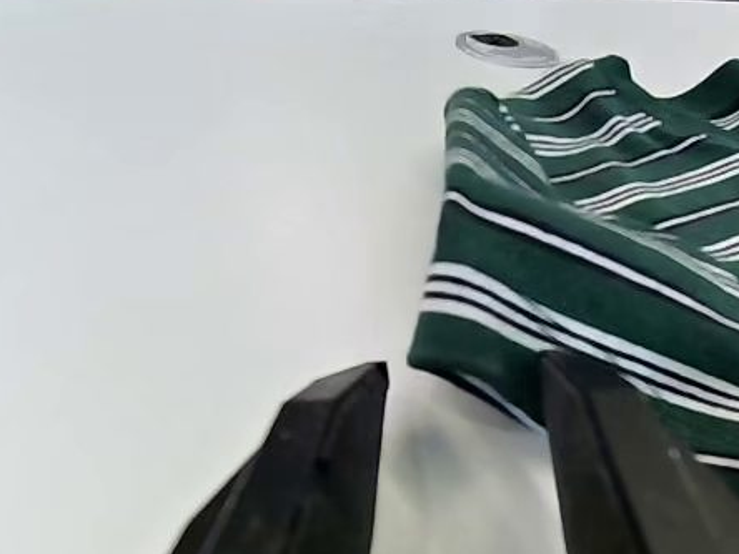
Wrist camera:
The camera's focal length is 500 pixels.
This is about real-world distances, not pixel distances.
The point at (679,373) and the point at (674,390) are 0.4 cm apart.
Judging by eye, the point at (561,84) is 26.1 cm from the camera.
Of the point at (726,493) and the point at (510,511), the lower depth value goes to the point at (726,493).
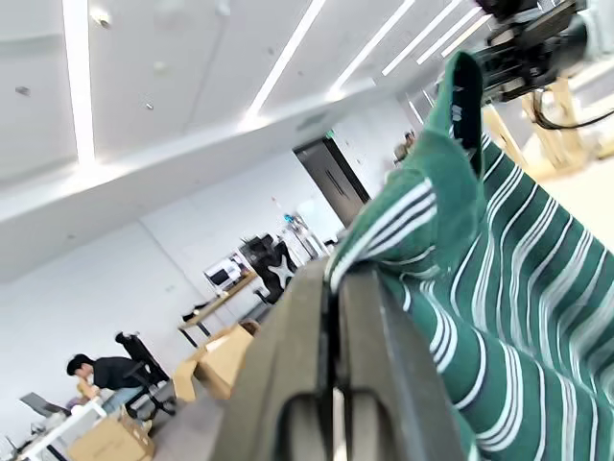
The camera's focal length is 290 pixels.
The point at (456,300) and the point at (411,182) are 5.4 cm apart.
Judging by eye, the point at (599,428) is 11.3 cm from the camera.
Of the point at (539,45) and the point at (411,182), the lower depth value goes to the point at (411,182).
